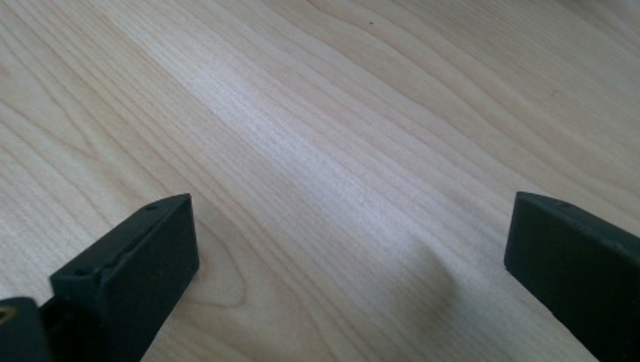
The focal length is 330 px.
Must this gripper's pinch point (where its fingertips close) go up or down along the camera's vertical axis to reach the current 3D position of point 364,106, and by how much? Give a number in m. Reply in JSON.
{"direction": "up", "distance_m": 0.036}

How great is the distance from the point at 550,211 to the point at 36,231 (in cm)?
13.3

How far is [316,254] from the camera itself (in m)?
0.10

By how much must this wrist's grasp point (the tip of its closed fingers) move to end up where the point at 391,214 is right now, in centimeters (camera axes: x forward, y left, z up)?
(0.1, -1.6, -0.5)

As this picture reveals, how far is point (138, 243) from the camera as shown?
6.1cm

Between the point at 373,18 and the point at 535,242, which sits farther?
the point at 373,18

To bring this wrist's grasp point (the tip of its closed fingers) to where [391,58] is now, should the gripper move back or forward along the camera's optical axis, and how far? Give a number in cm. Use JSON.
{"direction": "forward", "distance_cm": 2.8}

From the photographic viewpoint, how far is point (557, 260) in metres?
0.07

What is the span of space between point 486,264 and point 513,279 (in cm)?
1.0

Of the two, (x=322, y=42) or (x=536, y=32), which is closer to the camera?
(x=322, y=42)

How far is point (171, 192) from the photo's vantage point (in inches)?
4.07

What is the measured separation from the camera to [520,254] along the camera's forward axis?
0.08m

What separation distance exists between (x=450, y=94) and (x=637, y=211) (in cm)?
8.8

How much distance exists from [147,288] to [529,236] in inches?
3.37

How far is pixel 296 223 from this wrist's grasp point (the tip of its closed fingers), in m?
0.02

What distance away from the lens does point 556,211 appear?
7.1 centimetres

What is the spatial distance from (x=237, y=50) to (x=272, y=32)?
0.057 feet

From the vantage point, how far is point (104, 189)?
0.329 feet

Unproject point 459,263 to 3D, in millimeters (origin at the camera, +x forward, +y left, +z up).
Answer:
(110, -47, -28)

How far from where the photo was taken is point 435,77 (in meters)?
0.14

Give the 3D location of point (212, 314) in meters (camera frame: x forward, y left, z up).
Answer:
(0.092, 0.030, -0.038)

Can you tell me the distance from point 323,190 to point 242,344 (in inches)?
2.07

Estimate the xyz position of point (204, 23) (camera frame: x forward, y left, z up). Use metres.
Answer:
(0.131, 0.046, 0.063)

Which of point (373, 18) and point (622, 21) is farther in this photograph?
point (622, 21)

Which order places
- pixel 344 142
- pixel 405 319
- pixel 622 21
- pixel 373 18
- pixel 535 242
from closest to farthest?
pixel 535 242 < pixel 405 319 < pixel 344 142 < pixel 373 18 < pixel 622 21

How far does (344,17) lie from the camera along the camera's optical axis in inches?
5.71

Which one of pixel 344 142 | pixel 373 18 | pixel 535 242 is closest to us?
pixel 535 242
